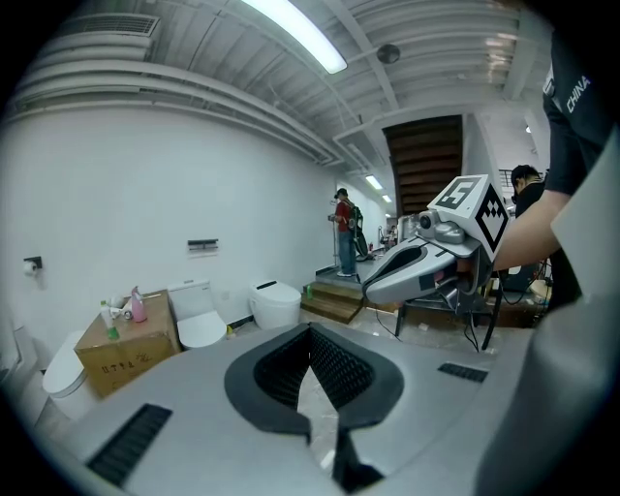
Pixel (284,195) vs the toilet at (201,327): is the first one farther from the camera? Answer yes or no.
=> yes
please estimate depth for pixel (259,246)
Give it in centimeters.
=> about 189.5 cm
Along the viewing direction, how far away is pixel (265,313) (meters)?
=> about 1.474 m
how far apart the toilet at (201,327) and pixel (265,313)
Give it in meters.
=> about 0.675 m
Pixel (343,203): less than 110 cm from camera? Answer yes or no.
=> no
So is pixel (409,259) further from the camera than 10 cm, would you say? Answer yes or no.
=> yes
